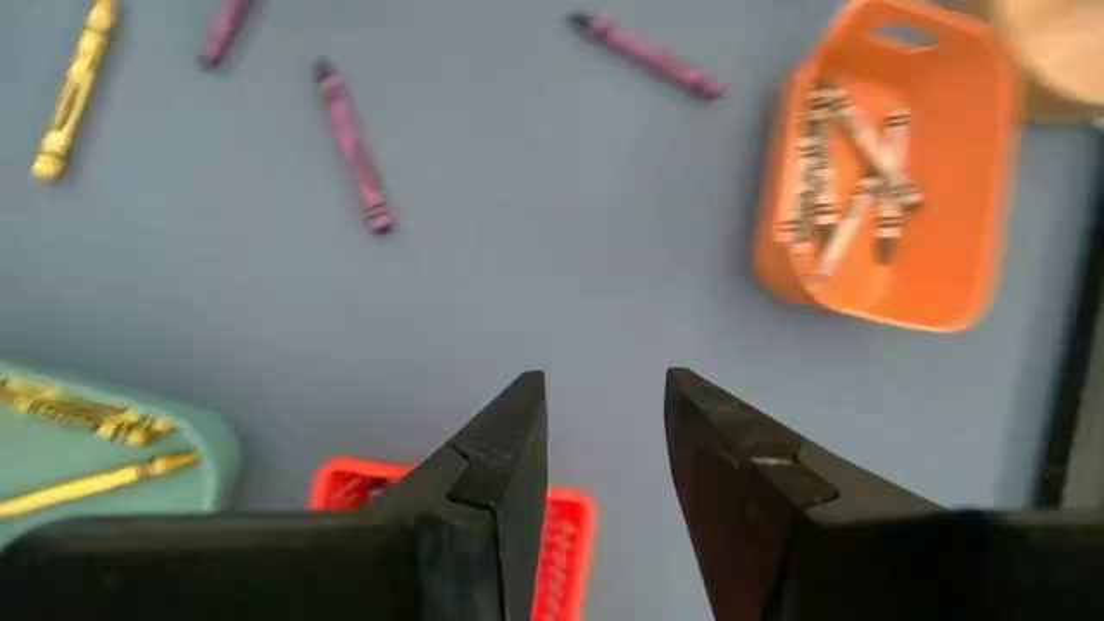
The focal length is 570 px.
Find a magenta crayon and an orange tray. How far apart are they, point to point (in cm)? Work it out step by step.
Magenta crayon: pixel (332, 85), depth ≈ 27.4 cm
Orange tray: pixel (949, 76), depth ≈ 30.1 cm
Gap across the image ≈ 32.3 cm
Depth gap = 30.1 - 27.4 = 2.7 cm
Total distance = sqrt(gap across the image^2 + depth gap^2) = sqrt(32.3^2 + 2.7^2) = 32.4 cm
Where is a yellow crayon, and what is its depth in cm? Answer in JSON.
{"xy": [47, 169], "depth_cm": 24.8}
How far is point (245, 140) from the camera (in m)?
0.27
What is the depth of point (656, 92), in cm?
30.8
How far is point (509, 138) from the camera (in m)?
0.29
